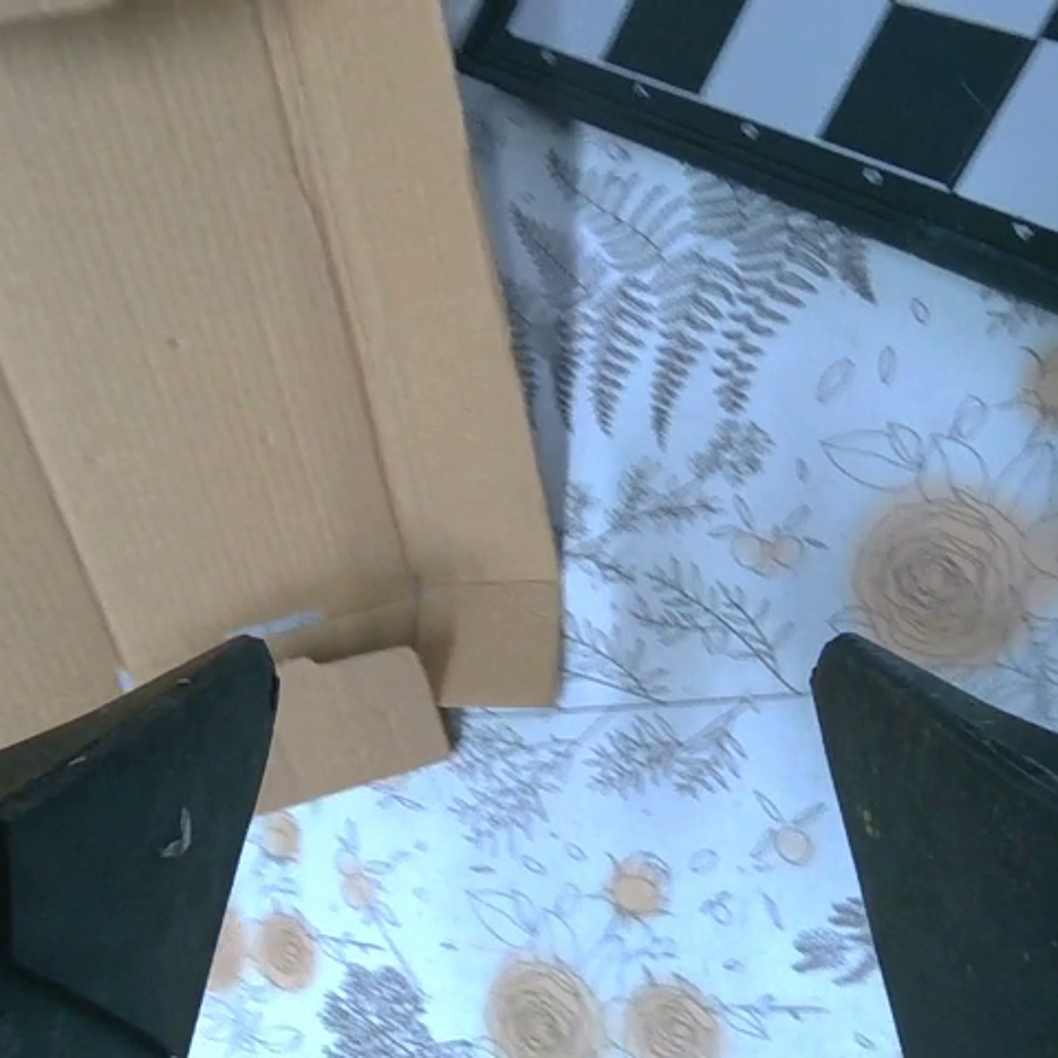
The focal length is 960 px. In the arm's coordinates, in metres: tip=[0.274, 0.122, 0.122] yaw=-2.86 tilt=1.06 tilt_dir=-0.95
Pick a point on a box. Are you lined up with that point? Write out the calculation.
Box: at (62, 391)
Going straight down, the gripper lands at: (781, 644)
Offset right in the picture ≈ -0.151 m
Offset up in the picture ≈ 0.065 m
Picture right, in the arm's axes = (cos(yaw), sin(yaw)) = (cos(-2.86), sin(-2.86)) = (-0.961, -0.278)
Picture up, in the arm's axes = (-sin(yaw), cos(yaw)) = (0.278, -0.961)
Move = offset right * picture right + offset up * picture up = -0.151 * (-0.961, -0.278) + 0.065 * (0.278, -0.961) = (0.163, -0.020) m
Goal = tip + move = (0.274, 0.122) + (0.163, -0.020) = (0.437, 0.102) m
Distance to move = sqrt(0.163^2 + (-0.020)^2) = 0.164 m
Lined up (within 0.02 m)? 0.164 >= 0.02, so no
